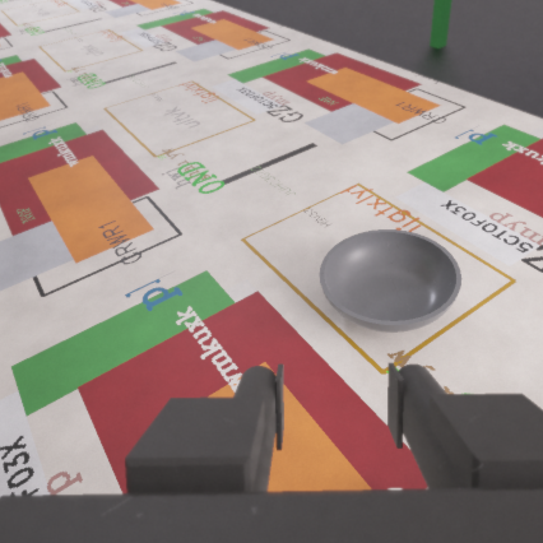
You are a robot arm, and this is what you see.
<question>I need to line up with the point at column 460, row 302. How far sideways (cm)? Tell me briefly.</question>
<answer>Roughly 8.9 cm to the right.</answer>
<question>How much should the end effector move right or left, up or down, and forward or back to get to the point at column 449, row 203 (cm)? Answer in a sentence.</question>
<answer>Travel 10.6 cm to the right, 7.3 cm up and 23.0 cm forward.</answer>
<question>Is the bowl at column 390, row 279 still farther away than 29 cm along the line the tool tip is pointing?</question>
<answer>nope</answer>
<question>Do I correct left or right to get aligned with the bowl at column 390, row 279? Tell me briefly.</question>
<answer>Right.</answer>
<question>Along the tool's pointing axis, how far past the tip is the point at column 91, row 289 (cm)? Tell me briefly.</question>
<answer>Roughly 18.0 cm ahead of the tips.</answer>
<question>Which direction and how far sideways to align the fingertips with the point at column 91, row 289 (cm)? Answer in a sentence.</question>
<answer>It comes to 16.2 cm to the left.</answer>
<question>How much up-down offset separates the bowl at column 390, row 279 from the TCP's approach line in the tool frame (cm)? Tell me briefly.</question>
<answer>1.9 cm up in the wrist view.</answer>
